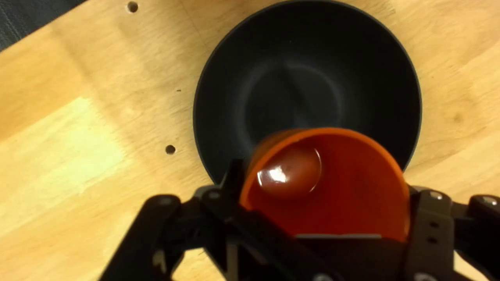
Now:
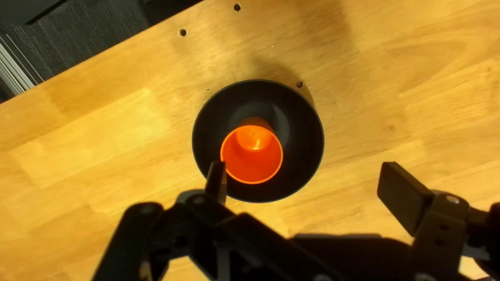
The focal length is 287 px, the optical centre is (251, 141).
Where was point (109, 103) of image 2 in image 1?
[22, 128]
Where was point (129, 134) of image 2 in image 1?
[58, 177]
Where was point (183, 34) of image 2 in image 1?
[132, 9]
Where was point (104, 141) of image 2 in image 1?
[17, 192]
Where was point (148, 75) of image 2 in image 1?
[82, 77]
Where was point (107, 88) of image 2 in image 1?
[18, 105]
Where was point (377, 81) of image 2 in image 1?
[426, 52]
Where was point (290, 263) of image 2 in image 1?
on the gripper
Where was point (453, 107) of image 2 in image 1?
out of view
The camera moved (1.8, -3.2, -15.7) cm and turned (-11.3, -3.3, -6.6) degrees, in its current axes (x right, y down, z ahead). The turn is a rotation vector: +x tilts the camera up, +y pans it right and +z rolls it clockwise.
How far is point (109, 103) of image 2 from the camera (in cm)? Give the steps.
Same point in image 1: (22, 128)
Lens distortion: small
Without the rotation = (22, 128) rotated by (11.3, 3.3, 6.6) degrees = (46, 46)
Disparity in x = 46 - 109 = -63 px
Pixels from centre = 46 - 251 = -205 px
Depth = (focal length * move right - pixels from centre * move ahead) / disparity = (287 * 1.8 - (-205) * (-15.7)) / (-63) = (516.6 - 3218.5) / (-63) = -2701.9 / (-63) = 42.9 cm
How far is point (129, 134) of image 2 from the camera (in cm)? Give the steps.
Same point in image 1: (58, 177)
Lens distortion: small
Without the rotation = (58, 177) rotated by (11.3, 3.3, 6.6) degrees = (81, 99)
Disparity in x = 81 - 129 = -48 px
Pixels from centre = 81 - 251 = -170 px
Depth = (focal length * move right - pixels from centre * move ahead) / disparity = (287 * 1.8 - (-170) * (-15.7)) / (-48) = (516.6 - 2669) / (-48) = -2152.4 / (-48) = 44.8 cm
